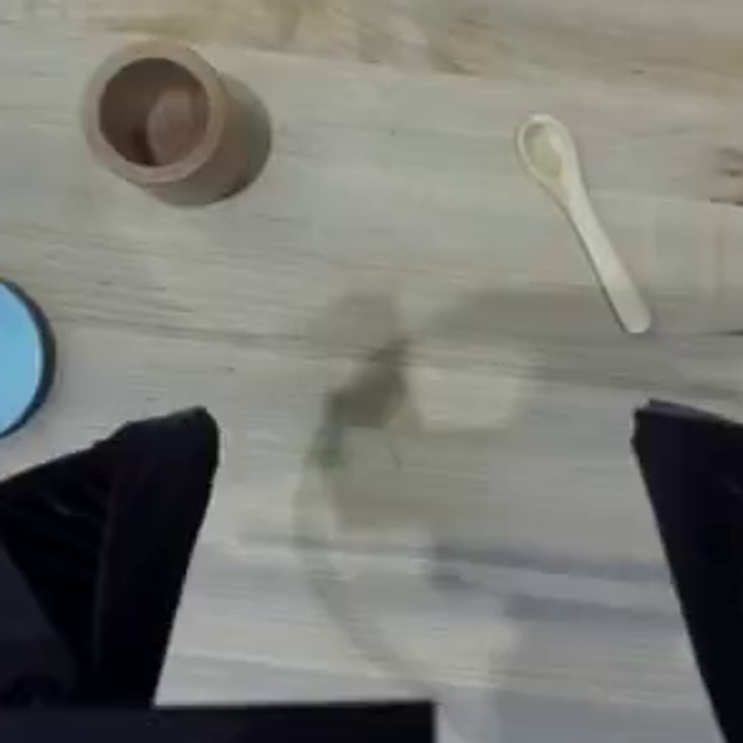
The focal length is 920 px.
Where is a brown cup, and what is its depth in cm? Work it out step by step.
Location: (175, 129)
Edge pixels: (99, 71), (250, 181)
Size in pixels = √((250 − 99)² + (181 − 71)²) = 187 px
Actual size ≈ 7.9 cm
Distance = focal length × actual size / size in pixels = 920 × 7.9 / 187 = 38.9 cm
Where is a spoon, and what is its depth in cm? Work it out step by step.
Location: (545, 144)
Edge pixels: (531, 116), (627, 330)
Size in pixels = √((627 − 531)² + (330 − 116)²) = 235 px
Actual size ≈ 10.9 cm
Distance = focal length × actual size / size in pixels = 920 × 10.9 / 235 = 42.7 cm
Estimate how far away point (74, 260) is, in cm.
42.4
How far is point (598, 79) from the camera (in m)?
0.429
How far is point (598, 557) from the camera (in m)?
0.430
